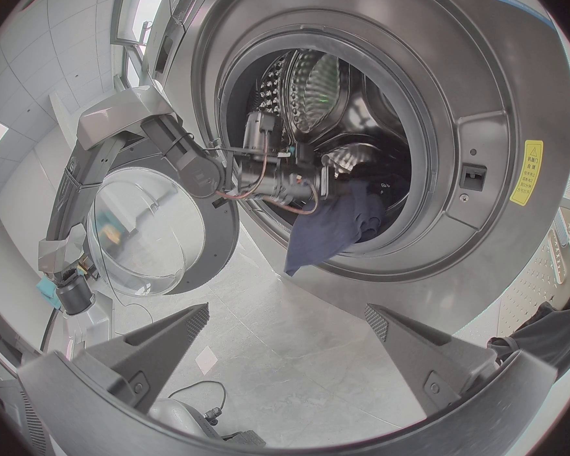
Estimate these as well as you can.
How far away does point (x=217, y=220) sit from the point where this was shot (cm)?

36.7 centimetres, roughly.

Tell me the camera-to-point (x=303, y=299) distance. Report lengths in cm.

56.6 centimetres, roughly.

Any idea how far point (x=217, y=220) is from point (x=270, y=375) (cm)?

Somewhere around 47.0 centimetres.

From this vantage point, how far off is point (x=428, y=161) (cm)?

Depth: 10.8 centimetres.

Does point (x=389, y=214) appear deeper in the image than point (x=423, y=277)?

yes

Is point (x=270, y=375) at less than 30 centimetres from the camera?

no

